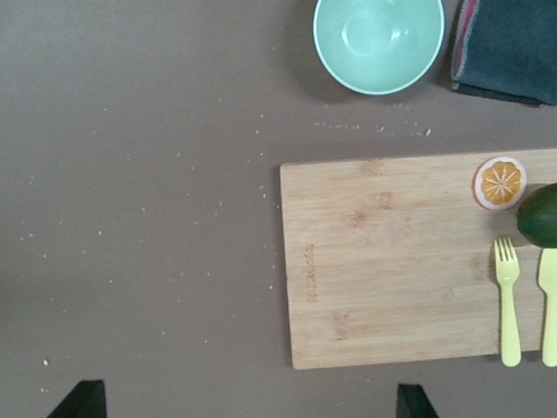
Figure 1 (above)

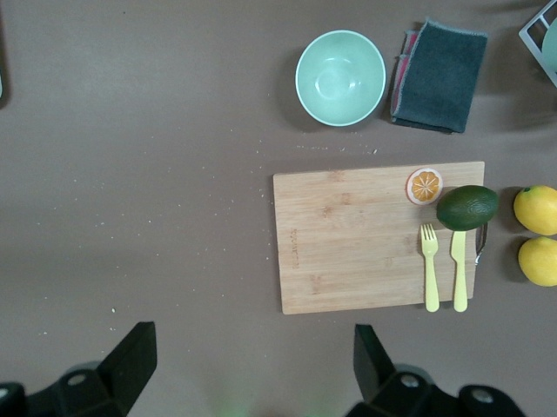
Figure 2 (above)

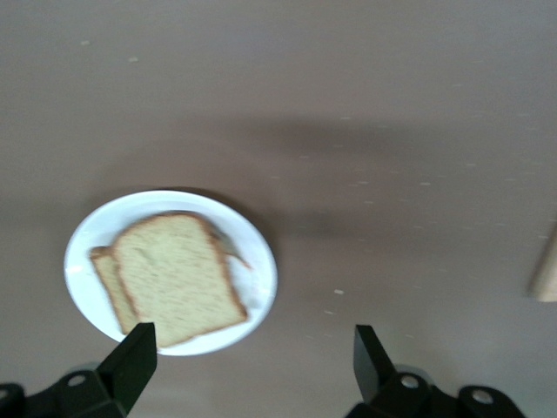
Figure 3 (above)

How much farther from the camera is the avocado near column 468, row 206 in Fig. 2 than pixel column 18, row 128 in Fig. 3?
14.8 centimetres

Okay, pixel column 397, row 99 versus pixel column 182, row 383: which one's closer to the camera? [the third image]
pixel column 397, row 99

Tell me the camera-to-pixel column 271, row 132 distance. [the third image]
around 34.5 centimetres

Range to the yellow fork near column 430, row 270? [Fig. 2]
around 55.0 centimetres

